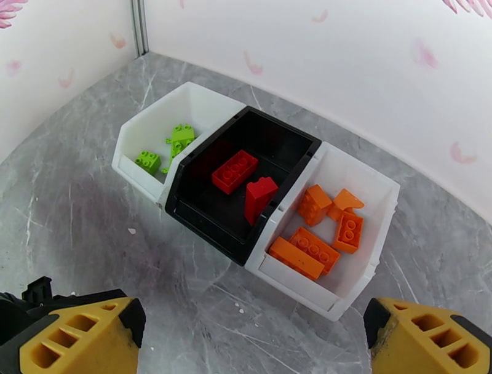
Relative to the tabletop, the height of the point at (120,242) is 0 millimeters.
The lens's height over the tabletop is 300 millimeters.
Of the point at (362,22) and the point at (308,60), the point at (308,60) is lower.
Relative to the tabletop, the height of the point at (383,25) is 218 millimeters.
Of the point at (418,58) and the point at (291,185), the point at (418,58) is higher.
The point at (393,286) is 0 millimeters above the tabletop.
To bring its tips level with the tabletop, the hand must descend 199 millimeters.
